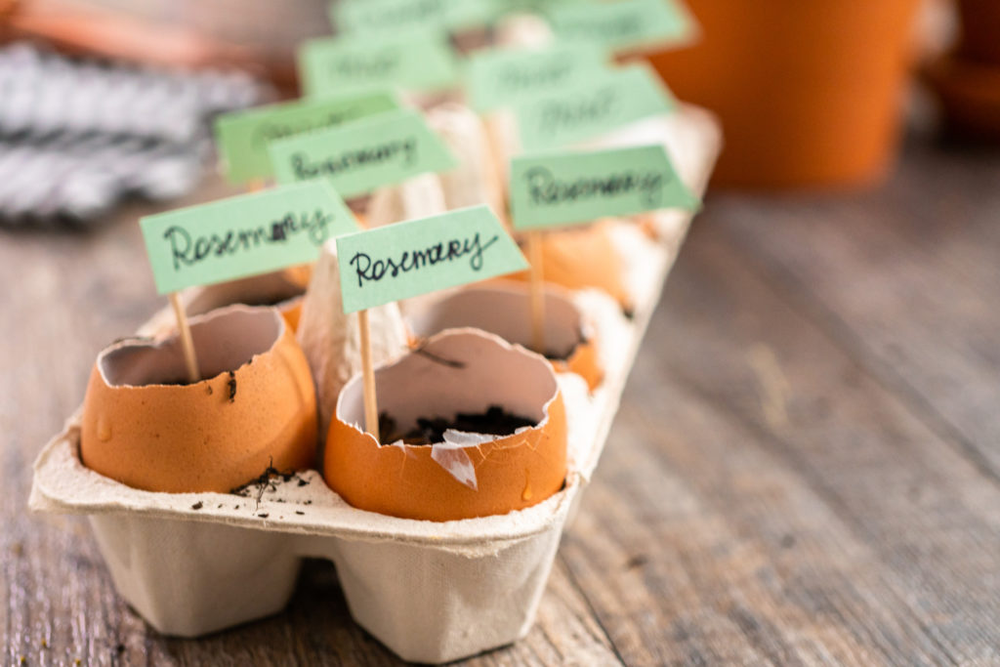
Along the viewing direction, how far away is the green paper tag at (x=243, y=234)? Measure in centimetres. 27.4 cm
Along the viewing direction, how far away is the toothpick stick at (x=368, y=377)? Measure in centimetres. 25.8 cm
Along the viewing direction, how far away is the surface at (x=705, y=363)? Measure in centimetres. 38.5 cm
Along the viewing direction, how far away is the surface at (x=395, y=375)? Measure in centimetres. 27.9 cm
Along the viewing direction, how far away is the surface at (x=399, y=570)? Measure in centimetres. 25.9 cm
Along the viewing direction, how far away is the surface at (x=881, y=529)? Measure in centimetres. 31.1 cm
